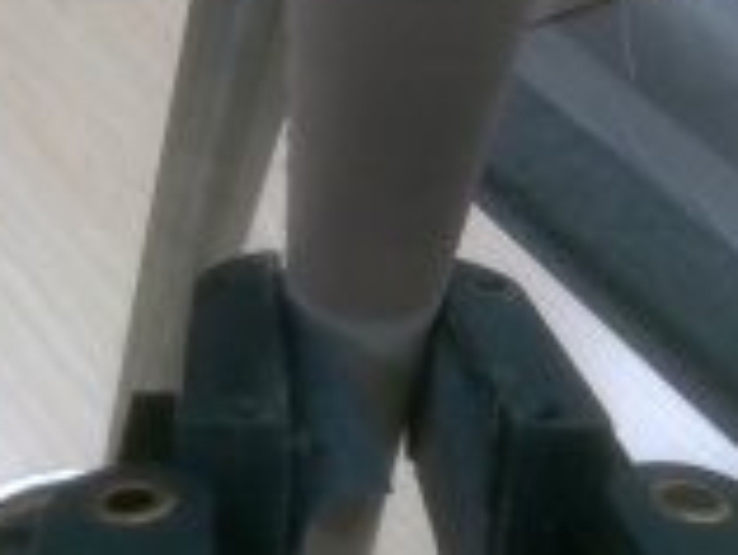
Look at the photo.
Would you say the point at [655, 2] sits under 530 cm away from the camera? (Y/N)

Y

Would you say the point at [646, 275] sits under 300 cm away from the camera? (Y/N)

Y

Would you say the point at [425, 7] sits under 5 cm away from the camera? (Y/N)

N

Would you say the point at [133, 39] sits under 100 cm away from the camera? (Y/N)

Y

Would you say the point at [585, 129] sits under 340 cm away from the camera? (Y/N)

Y

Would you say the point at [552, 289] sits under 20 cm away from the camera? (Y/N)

N

